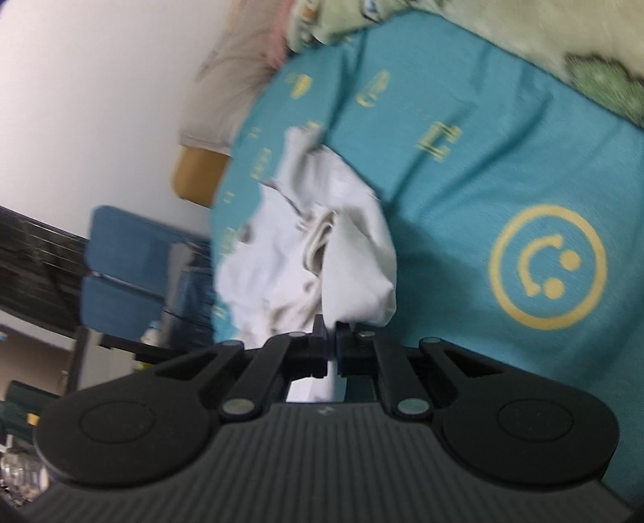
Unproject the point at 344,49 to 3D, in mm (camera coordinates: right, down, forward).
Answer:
(31, -359, 453)

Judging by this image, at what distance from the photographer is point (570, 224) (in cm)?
12.8

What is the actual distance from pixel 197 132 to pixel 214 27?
0.466 meters

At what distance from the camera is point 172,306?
1.030m

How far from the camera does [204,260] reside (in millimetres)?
1114

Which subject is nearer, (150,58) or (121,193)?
(150,58)

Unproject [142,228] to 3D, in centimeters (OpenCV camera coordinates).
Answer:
(-85.0, -9.7, 119.3)

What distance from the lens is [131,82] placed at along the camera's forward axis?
2.882 ft

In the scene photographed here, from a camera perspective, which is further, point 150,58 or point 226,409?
point 150,58

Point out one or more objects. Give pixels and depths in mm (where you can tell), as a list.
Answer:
- blue chair [124,274]: 1239 mm
- yellow smiley [547,267]: 133 mm
- shirt [354,277]

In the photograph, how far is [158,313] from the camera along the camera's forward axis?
136.4cm

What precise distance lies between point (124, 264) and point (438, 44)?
1.499 m

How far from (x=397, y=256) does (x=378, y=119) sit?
0.198 metres

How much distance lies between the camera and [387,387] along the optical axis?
6.4 centimetres

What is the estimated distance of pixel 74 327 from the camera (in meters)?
1.371

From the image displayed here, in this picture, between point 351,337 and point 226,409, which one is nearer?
point 226,409

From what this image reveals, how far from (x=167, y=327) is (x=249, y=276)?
0.887 metres

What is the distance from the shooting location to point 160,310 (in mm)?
1367
